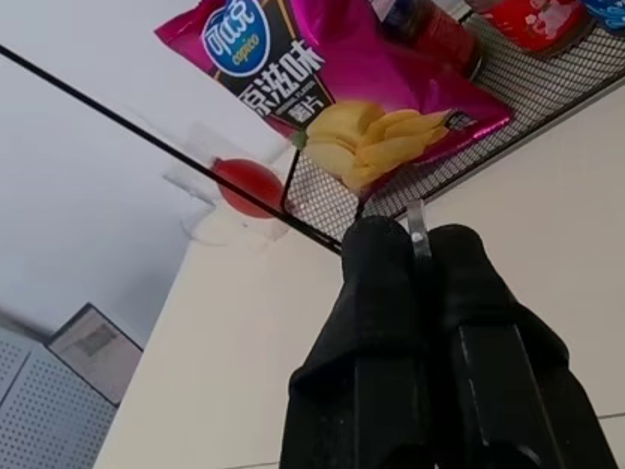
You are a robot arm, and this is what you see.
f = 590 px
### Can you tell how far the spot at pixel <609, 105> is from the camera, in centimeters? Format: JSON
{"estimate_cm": 29.2}

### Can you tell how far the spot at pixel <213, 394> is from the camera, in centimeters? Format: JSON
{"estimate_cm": 55.8}

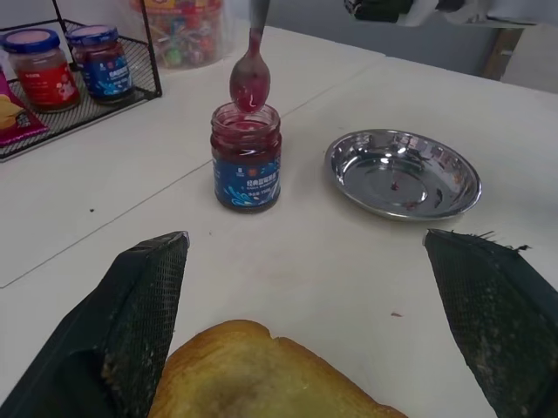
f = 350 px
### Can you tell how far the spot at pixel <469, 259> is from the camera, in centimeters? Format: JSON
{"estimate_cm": 7.9}

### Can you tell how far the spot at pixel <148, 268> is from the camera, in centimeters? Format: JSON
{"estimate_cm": 7.4}

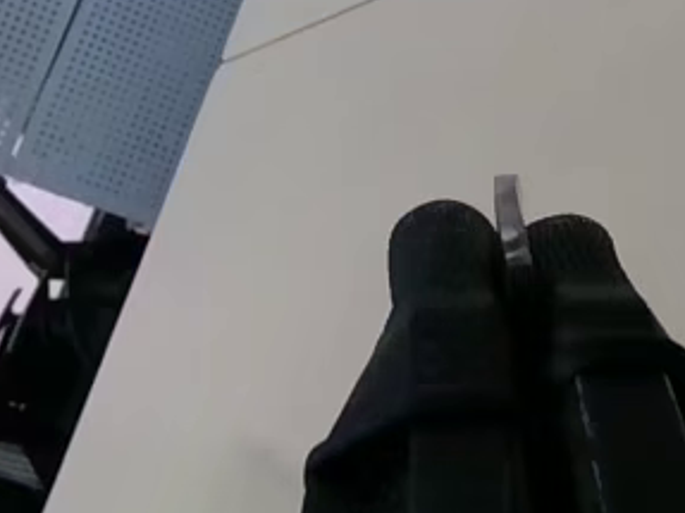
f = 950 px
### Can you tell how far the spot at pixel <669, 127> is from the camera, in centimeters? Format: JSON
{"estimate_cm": 21.0}

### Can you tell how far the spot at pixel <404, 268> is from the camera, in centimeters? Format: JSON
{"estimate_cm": 8.9}

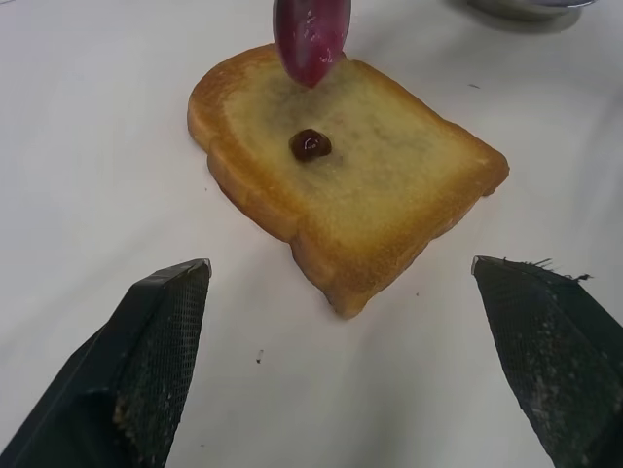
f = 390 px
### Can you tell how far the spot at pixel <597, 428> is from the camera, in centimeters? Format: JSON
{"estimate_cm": 6.0}

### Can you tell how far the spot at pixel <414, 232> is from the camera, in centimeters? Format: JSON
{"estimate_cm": 14.9}

